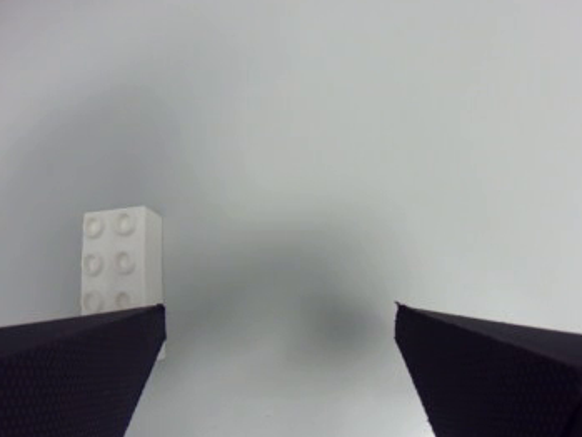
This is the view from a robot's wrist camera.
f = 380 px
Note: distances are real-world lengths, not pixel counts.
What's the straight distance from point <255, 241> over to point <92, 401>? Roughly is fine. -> 10 centimetres
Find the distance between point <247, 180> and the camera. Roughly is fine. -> 17 centimetres
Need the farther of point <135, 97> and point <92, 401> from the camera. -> point <135, 97>
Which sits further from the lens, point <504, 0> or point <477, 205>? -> point <504, 0>
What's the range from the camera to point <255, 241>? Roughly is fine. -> 16 centimetres
